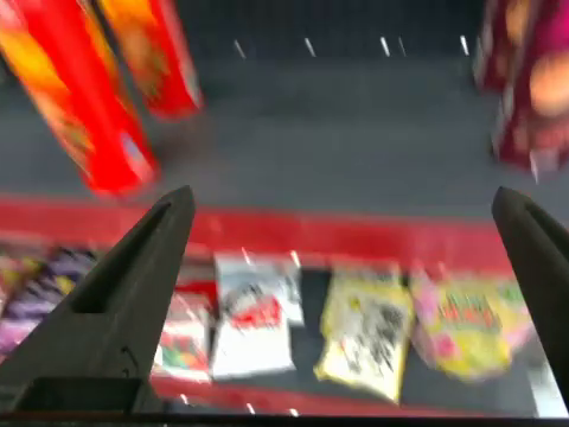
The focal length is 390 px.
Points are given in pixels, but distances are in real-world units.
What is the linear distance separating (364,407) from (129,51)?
59.5 centimetres

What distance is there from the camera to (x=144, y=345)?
91 millimetres

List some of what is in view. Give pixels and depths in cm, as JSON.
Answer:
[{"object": "maroon can", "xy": [561, 77], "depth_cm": 26.5}, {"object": "red can", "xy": [77, 96], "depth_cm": 28.9}]

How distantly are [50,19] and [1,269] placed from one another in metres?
0.82

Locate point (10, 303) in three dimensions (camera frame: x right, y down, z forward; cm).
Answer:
(-56.8, 18.6, 84.5)

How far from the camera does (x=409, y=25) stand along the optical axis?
0.49 metres

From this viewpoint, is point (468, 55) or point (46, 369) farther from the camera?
point (468, 55)

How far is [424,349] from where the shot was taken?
2.070 ft

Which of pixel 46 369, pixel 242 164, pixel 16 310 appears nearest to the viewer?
pixel 46 369

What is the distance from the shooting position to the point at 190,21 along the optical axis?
563 mm

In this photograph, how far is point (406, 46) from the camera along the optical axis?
1.665ft

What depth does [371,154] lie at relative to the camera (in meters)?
0.37

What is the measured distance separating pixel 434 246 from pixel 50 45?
0.30m

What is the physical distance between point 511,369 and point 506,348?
95 millimetres

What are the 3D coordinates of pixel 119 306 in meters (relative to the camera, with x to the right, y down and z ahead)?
(-0.034, 0.019, 0.082)

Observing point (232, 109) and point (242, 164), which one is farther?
point (232, 109)

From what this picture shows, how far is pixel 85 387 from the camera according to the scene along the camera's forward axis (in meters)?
0.07

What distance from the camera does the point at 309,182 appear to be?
35.0 centimetres
